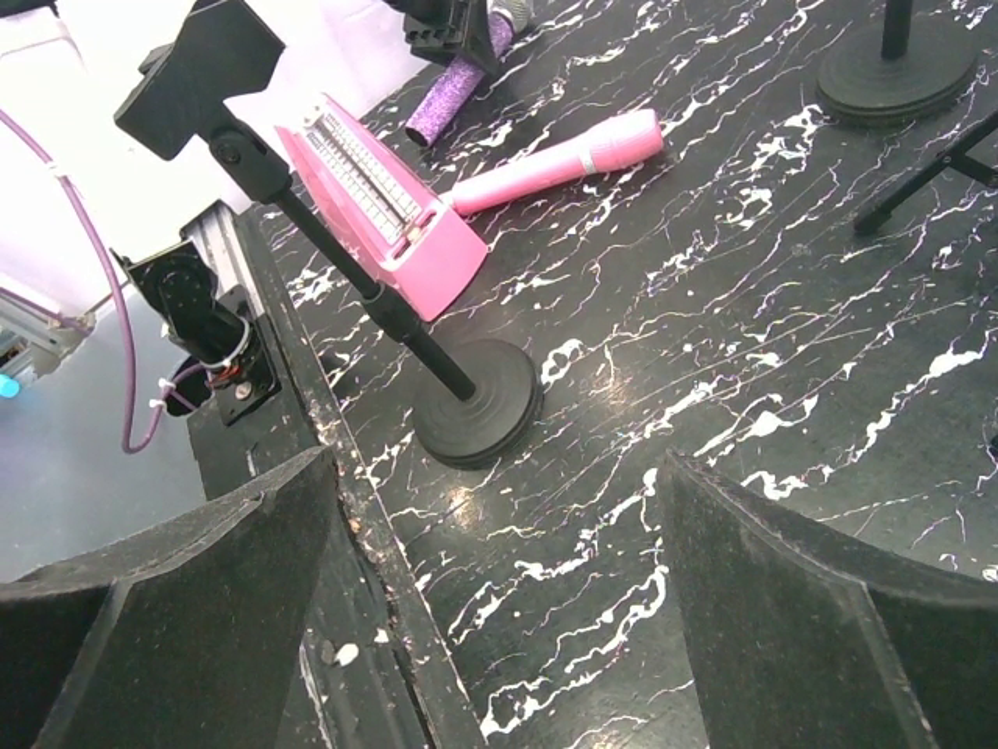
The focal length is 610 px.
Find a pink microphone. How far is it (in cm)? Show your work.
Position in the image: (621, 141)
Edges: (450, 193), (660, 130)
Size in pixels = √((660 − 450)² + (193 − 130)²) = 219 px
Physical size ≈ 20.6 cm
Distance from the camera = focal length × physical size / size in pixels = 610 × 20.6 / 219 = 57.4 cm
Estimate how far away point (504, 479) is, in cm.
44.8
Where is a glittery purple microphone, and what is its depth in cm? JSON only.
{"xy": [462, 74], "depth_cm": 69.4}
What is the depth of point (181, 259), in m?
0.560
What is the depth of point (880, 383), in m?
0.371
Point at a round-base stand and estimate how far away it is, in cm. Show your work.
Position in the image: (465, 433)
Edges: (422, 446), (531, 362)
Size in pixels = √((531 − 422)² + (446 − 362)²) = 138 px
Physical size ≈ 10.8 cm
Distance from the camera = focal length × physical size / size in pixels = 610 × 10.8 / 138 = 47.7 cm
